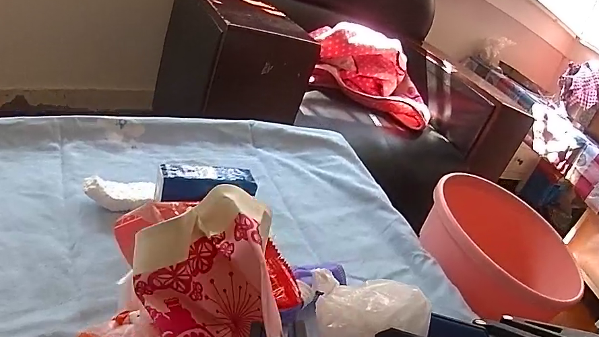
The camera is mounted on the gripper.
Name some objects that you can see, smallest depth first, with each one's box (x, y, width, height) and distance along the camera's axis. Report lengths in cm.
1. blue box: [157, 163, 100, 39], 29.1 cm
2. crumpled white tissue: [83, 176, 73, 36], 31.0 cm
3. pink plastic basin: [420, 173, 164, 148], 53.4 cm
4. red polka dot cloth: [310, 22, 120, 109], 105.4 cm

